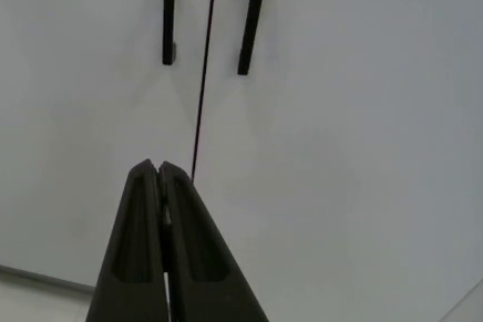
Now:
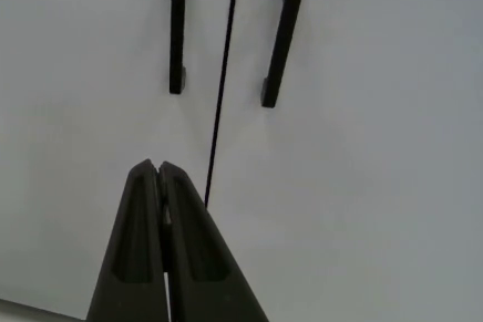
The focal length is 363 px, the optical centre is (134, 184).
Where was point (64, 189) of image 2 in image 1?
[71, 155]
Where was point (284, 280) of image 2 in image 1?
[261, 235]
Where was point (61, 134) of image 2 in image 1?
[70, 103]
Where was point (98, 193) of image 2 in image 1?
[100, 157]
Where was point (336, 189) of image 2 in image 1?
[301, 147]
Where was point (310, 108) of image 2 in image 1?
[277, 76]
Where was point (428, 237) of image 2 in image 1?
[377, 189]
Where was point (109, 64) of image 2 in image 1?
[112, 40]
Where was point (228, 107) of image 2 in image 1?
[211, 76]
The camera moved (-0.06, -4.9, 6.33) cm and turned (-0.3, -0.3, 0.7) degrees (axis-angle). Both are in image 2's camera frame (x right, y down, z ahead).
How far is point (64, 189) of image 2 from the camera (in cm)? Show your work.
In image 1: (71, 155)
Lens distortion: small
Without the rotation = (71, 155) rotated by (0.3, 0.3, -0.7) degrees = (73, 154)
Shift in y = 154 - 189 = -35 px
Pixels from centre = 154 - 184 = -30 px
Depth = (focal length * move down - pixels from centre * move ahead) / shift = (363 * (-4.9) - (-30) * 6.33) / (-35) = (-1778.7 - (-189.9)) / (-35) = -1588.8 / (-35) = 45.4 cm
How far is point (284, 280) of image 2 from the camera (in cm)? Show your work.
In image 1: (261, 235)
Lens distortion: small
Without the rotation = (261, 235) rotated by (0.3, 0.3, -0.7) degrees = (264, 232)
Shift in y = 232 - 280 = -48 px
Pixels from centre = 232 - 184 = 48 px
Depth = (focal length * move down - pixels from centre * move ahead) / shift = (363 * (-4.9) - 48 * 6.33) / (-48) = (-1778.7 - 303.84) / (-48) = -2082.54 / (-48) = 43.4 cm
